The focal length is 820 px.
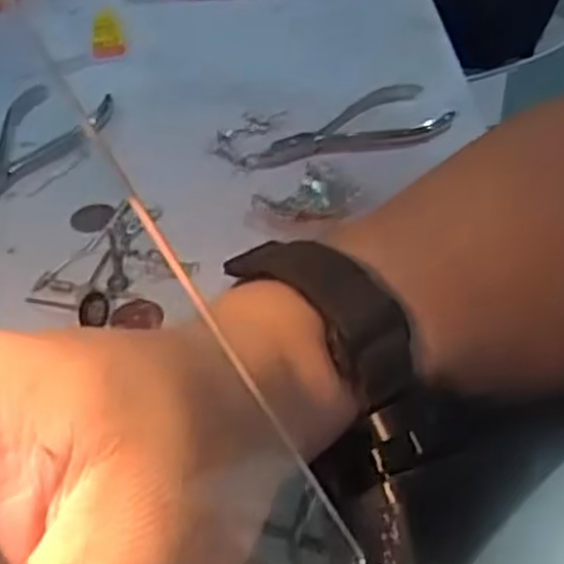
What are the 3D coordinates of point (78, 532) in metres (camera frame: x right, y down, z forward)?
(-0.038, 0.046, 0.157)

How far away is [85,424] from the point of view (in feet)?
0.530

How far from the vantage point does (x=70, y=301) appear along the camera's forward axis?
369 millimetres

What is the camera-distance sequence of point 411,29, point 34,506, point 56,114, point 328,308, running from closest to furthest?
point 34,506
point 328,308
point 56,114
point 411,29

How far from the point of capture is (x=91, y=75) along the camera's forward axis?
0.542 meters

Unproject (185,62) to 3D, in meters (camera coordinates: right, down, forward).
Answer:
(-0.066, -0.151, 0.557)

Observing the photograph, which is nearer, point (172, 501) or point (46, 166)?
point (172, 501)

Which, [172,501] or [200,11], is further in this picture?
[200,11]

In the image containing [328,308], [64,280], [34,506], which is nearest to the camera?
[34,506]

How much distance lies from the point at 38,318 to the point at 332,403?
186 millimetres

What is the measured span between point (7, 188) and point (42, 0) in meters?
0.263

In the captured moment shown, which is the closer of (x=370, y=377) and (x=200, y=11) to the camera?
(x=370, y=377)

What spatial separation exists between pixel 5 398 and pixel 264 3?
53.2cm

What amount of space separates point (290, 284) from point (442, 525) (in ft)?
0.251

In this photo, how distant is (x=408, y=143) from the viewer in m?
0.470

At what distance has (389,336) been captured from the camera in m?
0.235

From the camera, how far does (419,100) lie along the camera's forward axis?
0.507 meters

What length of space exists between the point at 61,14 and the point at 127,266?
1.106ft

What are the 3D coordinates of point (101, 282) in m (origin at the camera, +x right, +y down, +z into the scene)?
(-0.082, 0.000, 0.379)

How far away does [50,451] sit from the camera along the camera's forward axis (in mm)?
159

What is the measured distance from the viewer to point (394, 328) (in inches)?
9.29

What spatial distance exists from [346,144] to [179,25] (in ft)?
0.686

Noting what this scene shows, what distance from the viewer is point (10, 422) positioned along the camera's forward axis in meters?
0.158
